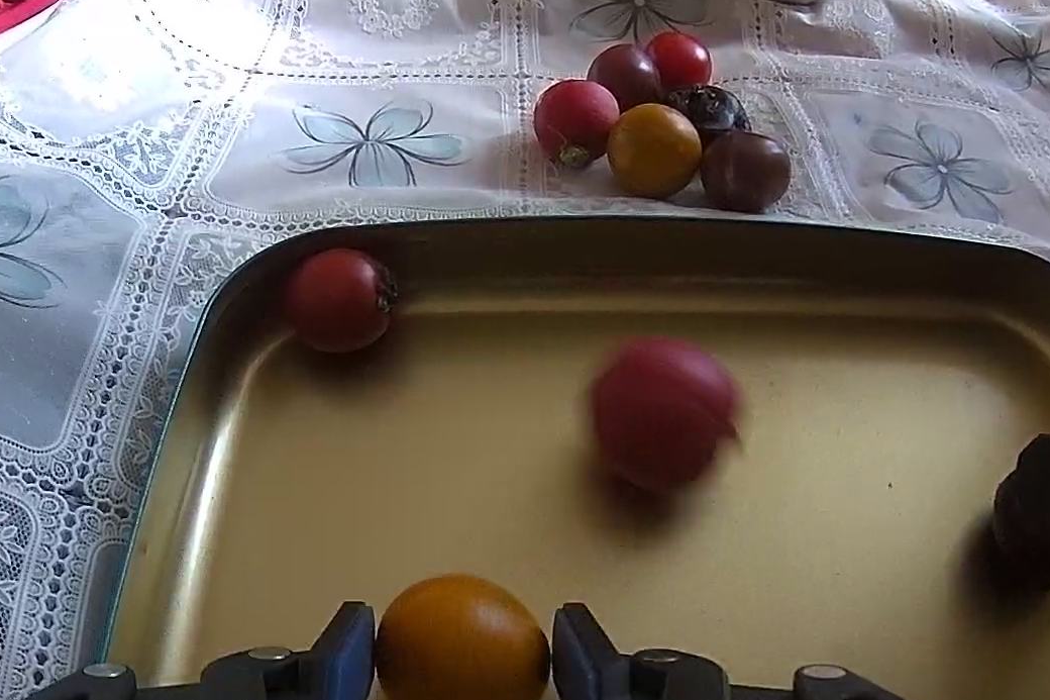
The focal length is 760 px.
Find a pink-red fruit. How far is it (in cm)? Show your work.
Location: (660, 413)
Endpoints: (600, 369), (715, 461)
Size in pixels = √((715 − 600)² + (461 − 369)²) = 147 px
Actual size ≈ 3.9 cm
Distance = focal length × actual size / size in pixels = 760 × 3.9 / 147 = 20.2 cm
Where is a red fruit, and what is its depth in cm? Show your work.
Location: (343, 296)
Endpoints: (284, 301), (391, 301)
Size in pixels = 391 − 284 = 107 px
Actual size ≈ 3.5 cm
Distance = focal length × actual size / size in pixels = 760 × 3.5 / 107 = 24.9 cm
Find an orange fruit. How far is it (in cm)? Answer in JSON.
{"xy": [463, 654], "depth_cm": 14.1}
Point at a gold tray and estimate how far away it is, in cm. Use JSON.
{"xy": [912, 271], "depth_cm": 22.7}
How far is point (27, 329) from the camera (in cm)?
20.1
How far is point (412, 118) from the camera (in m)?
0.323
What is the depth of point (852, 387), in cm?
22.8
